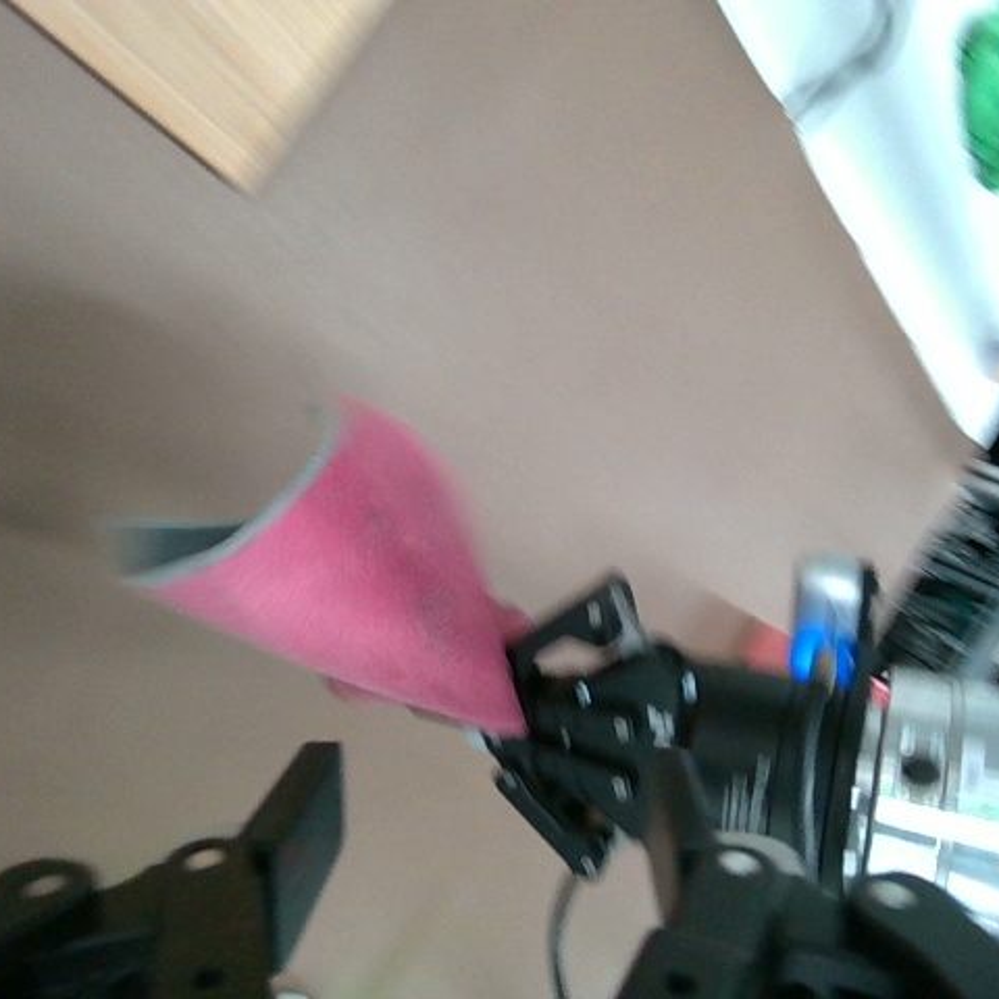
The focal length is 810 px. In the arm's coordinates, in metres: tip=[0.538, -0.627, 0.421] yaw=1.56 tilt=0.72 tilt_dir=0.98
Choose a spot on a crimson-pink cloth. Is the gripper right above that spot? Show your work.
Crimson-pink cloth: pixel (356, 581)
Where the gripper would land: (296, 587)
Error right in the image ≈ 0.019 m
Error up in the image ≈ -0.005 m
Image right, in the arm's axes = (cos(yaw), sin(yaw)) = (cos(1.56), sin(1.56)) = (0.011, 1.000)
Image up, in the arm's axes = (-sin(yaw), cos(yaw)) = (-1.000, 0.011)
Move = error right × image right + error up × image up = 0.019 × (0.011, 1.000) + (-0.005) × (-1.000, 0.011) = (0.005, 0.019) m
New position = tip + move = (0.538, -0.627) + (0.005, 0.019) = (0.543, -0.608) m
Distance to move = √(0.005² + 0.019²) = 0.01965 m
Lined up (within 0.02 m)? 0.01965 < 0.02, so yes
